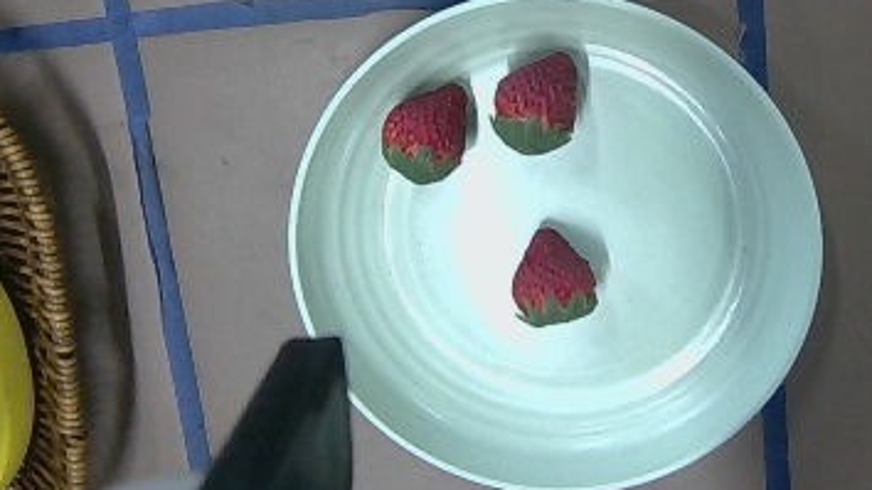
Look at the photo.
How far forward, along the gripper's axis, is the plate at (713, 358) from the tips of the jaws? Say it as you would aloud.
Two hundred seventy-three millimetres.

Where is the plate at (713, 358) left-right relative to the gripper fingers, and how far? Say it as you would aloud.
Right twenty-three millimetres.

